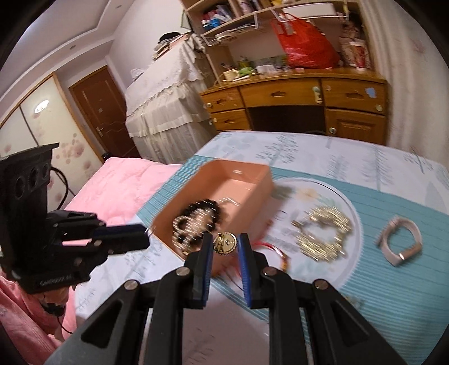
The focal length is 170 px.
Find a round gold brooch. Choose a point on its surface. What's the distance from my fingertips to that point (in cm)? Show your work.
Where the fingertips would meet: at (226, 240), depth: about 12.9 cm
Round gold brooch: at (224, 243), depth: about 12.4 cm
Forward = object depth - fingertip depth = 12.4 - 12.9 = -0.5 cm
Right of the fingertips: about -0.1 cm
Down from the fingertips: about 0.0 cm
Straight-line distance = sqrt(forward^2 + right^2 + down^2) = sqrt((-0.5)^2 + (-0.1)^2 + 0.0^2) = 0.5 cm
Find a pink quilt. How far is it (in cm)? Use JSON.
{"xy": [112, 182], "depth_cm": 102.9}
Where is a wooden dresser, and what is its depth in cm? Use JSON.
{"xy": [297, 103], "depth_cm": 76.5}
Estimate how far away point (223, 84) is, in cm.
100.6
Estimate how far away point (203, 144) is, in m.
1.367
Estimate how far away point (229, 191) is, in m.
0.309
